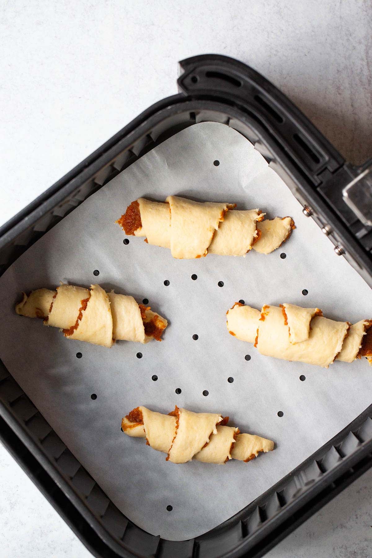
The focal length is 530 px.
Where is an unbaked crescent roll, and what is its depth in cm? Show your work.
Location: (203, 228)
Edge pixels: (119, 219), (288, 236)
Apparent span = sqrt((288 - 119)^2 + (236 - 219)^2) = 170 px
Actual span: about 11.2 cm
Distance = focal length * actual span / apparent span = 530 * 11.2 / 170 = 34.9 cm
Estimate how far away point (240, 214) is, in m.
0.352
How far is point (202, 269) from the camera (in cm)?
36.6
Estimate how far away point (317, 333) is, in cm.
34.7
